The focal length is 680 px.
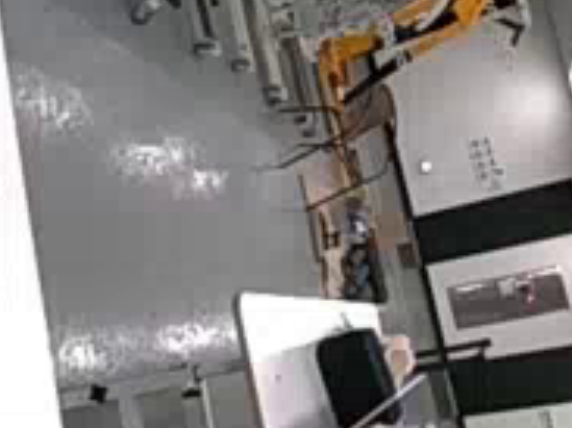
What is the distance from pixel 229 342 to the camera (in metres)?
2.935

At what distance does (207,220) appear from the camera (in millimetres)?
3036

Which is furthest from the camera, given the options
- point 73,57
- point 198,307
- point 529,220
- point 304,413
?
point 529,220

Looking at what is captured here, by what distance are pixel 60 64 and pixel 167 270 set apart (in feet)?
2.796

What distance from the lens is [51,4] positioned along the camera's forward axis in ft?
7.150

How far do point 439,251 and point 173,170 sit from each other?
7.371 m

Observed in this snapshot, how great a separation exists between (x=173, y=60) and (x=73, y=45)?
852 mm

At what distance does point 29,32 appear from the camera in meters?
2.021

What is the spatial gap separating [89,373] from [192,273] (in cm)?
89.0

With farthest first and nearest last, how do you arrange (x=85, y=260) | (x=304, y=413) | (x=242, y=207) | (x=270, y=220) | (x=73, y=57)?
(x=270, y=220)
(x=242, y=207)
(x=73, y=57)
(x=85, y=260)
(x=304, y=413)

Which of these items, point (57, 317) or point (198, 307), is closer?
point (57, 317)

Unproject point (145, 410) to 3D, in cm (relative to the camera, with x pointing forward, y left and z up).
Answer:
(209.4, 45.0, -62.7)

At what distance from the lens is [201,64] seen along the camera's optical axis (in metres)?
3.412

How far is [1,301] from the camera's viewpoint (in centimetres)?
48.4

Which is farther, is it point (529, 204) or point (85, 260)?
point (529, 204)

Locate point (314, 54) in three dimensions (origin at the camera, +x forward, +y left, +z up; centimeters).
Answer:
(589.6, -21.7, 136.2)

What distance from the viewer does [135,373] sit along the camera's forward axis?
2136 millimetres

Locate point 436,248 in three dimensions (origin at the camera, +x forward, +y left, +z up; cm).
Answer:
(967.7, -203.5, -48.5)

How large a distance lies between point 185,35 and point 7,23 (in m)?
1.456

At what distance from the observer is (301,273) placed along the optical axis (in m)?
4.231

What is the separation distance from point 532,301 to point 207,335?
295.47 inches

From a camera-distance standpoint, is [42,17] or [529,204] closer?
[42,17]

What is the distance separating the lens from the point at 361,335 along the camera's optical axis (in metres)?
1.475
